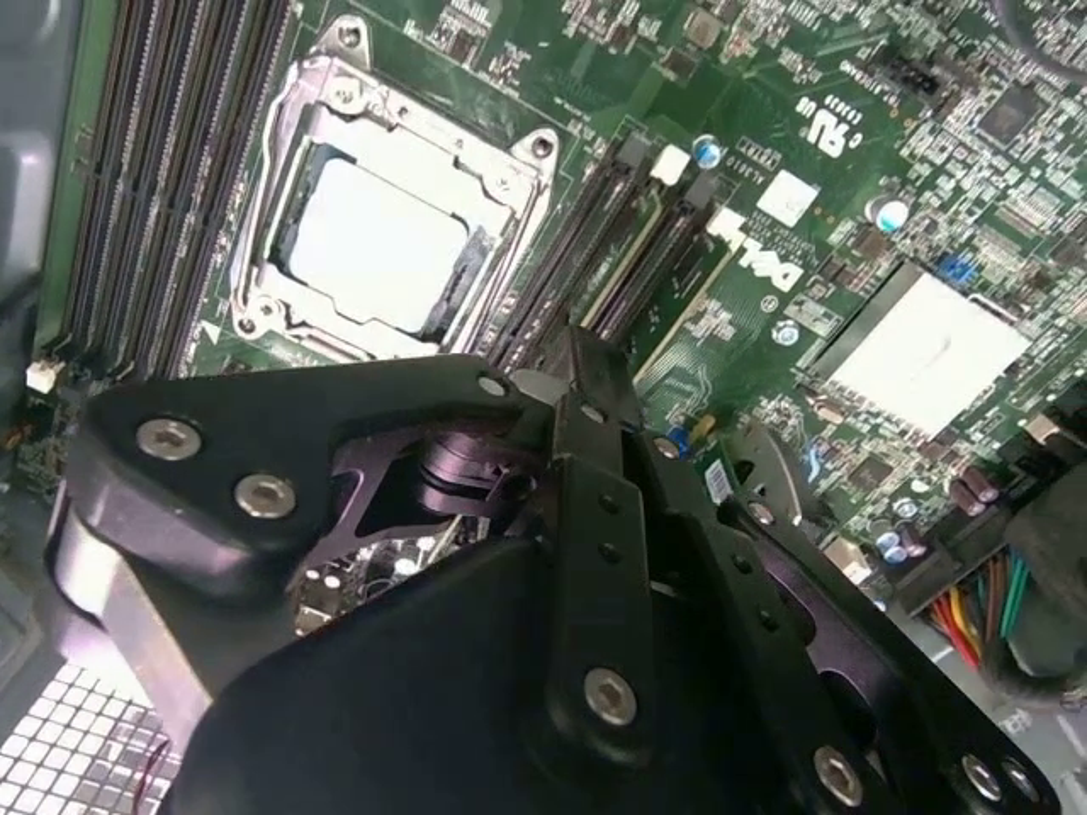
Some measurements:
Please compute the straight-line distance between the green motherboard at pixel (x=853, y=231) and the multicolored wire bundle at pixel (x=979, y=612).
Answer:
5.4 inches
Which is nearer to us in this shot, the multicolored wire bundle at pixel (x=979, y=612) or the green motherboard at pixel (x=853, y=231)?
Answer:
the green motherboard
